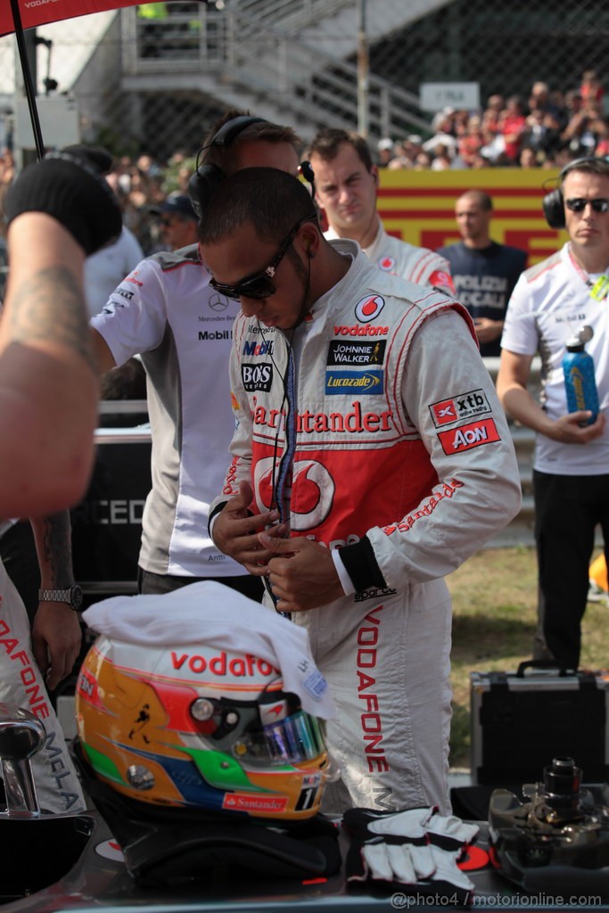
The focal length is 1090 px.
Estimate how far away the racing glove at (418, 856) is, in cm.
171.8
